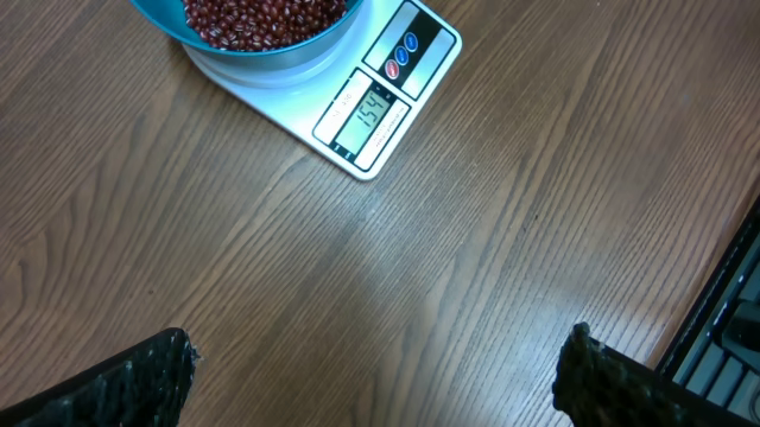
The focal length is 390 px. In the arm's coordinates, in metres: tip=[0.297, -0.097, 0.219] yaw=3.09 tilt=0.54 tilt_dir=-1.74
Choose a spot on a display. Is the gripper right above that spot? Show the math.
Display: pixel (362, 122)
Spot straight below the gripper: (360, 276)
Offset right in the image ≈ 0.000 m
Offset up in the image ≈ 0.124 m
Image right, in the arm's axes = (cos(yaw), sin(yaw)) = (cos(3.09), sin(3.09)) = (-0.999, 0.052)
Image up, in the arm's axes = (-sin(yaw), cos(yaw)) = (-0.052, -0.999)
Move = offset right × image right + offset up × image up = 0.000 × (-0.999, 0.052) + 0.124 × (-0.052, -0.999) = (-0.006, -0.124) m
Goal = tip + move = (0.297, -0.097) + (-0.006, -0.124) = (0.291, -0.221) m
Length of the move = √((-0.006)² + (-0.124)²) = 0.124 m
Lined up (within 0.02 m)? 0.124 ≥ 0.02, so no
